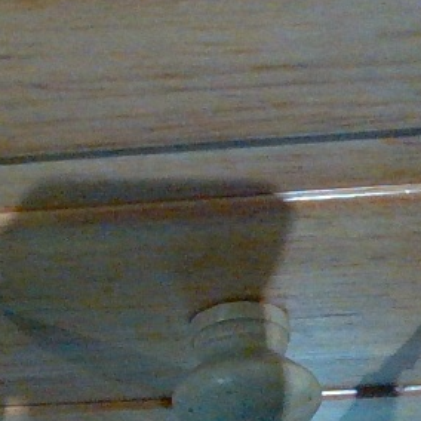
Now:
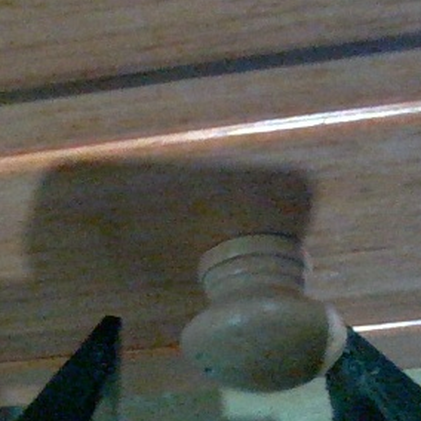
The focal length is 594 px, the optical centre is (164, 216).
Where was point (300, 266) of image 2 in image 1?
moved
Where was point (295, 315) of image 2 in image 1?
moved
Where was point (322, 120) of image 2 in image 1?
moved
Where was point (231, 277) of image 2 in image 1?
moved
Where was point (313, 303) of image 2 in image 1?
moved
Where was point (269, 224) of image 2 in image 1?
moved
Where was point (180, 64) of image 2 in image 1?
moved
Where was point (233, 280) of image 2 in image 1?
moved
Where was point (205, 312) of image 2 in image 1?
moved
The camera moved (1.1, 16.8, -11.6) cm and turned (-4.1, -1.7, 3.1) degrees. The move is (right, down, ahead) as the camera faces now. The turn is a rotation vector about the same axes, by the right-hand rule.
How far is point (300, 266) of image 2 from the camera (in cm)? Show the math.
In image 1: it moved, so can't triangulate
Depth by eye ≈ 8.6 cm
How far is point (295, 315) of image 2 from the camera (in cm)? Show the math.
In image 1: it moved, so can't triangulate
Depth by eye ≈ 7.9 cm
